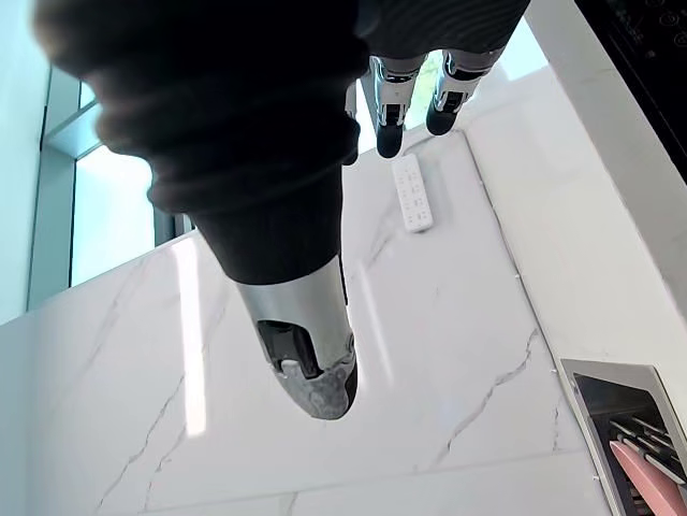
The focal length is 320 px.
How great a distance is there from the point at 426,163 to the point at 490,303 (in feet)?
1.43

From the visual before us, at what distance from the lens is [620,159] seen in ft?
0.85

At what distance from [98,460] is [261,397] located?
26.76 inches

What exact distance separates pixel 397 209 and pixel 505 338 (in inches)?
17.25

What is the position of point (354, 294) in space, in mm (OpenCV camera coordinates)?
(55, 64, 916)

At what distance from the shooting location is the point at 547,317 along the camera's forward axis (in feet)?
1.79

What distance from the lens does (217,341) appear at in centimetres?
102.6

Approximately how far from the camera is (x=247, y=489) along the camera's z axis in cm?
86.5

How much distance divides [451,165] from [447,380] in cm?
57.0

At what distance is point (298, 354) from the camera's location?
2.90 inches

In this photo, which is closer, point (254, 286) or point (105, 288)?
point (254, 286)

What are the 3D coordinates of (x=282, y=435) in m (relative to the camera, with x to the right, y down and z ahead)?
(-0.139, 0.436, 0.863)

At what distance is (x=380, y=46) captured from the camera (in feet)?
0.23

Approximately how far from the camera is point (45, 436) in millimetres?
1212

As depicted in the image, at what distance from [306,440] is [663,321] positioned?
2.602 feet

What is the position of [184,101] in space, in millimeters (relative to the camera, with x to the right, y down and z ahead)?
(-19, -22, 42)

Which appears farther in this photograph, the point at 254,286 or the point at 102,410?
the point at 102,410

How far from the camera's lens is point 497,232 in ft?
2.59

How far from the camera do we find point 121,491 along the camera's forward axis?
1018 millimetres

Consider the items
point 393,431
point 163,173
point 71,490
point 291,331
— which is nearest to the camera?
point 163,173

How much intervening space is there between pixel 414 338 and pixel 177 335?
78.5cm

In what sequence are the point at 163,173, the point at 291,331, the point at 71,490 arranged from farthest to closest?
the point at 71,490, the point at 291,331, the point at 163,173

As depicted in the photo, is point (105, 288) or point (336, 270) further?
point (105, 288)
